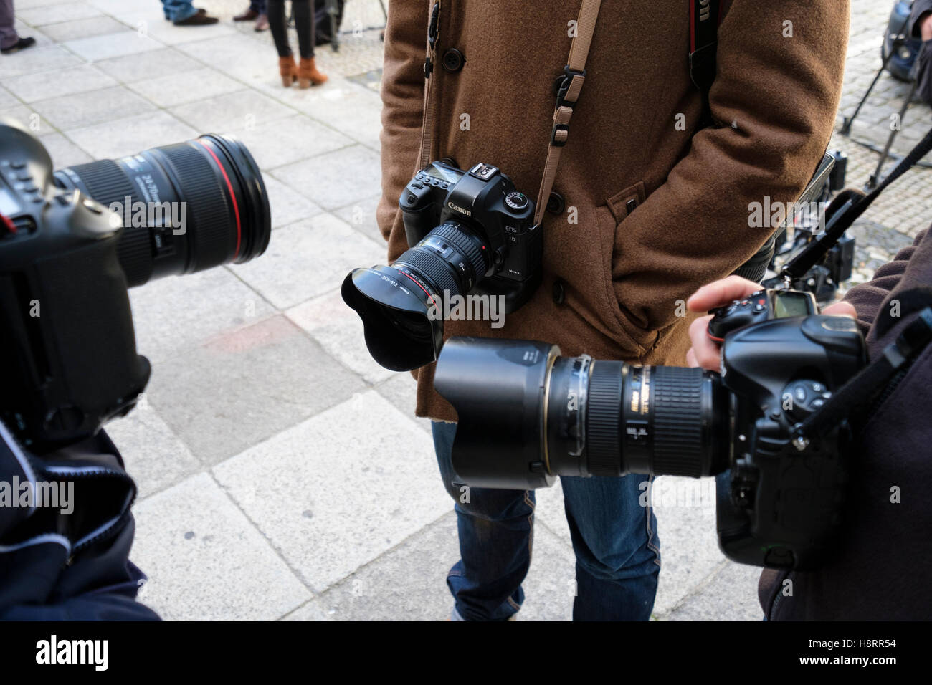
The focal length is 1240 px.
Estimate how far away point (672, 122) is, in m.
0.97
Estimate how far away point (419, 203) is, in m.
1.01
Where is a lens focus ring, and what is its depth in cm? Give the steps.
Location: (605, 418)
Endpoints: (603, 474), (606, 361)
Apparent size = sqrt((606 - 603)^2 + (474 - 361)^2) = 113 px
Real size: about 7.7 cm
Distance = focal length * real size / apparent size = 1240 * 7.7 / 113 = 84.5 cm
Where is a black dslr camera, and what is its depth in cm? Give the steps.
Location: (673, 420)
Endpoints: (438, 390), (848, 436)
Apparent size = sqrt((848 - 438)^2 + (436 - 390)^2) = 413 px
Real size: about 27.3 cm
Distance = focal length * real size / apparent size = 1240 * 27.3 / 413 = 82.0 cm
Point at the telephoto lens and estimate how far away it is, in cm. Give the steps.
Location: (576, 415)
Endpoints: (436, 387), (727, 430)
Apparent size = sqrt((727 - 436)^2 + (430 - 387)^2) = 294 px
Real size: about 19.9 cm
Distance = focal length * real size / apparent size = 1240 * 19.9 / 294 = 83.9 cm
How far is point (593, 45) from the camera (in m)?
0.94
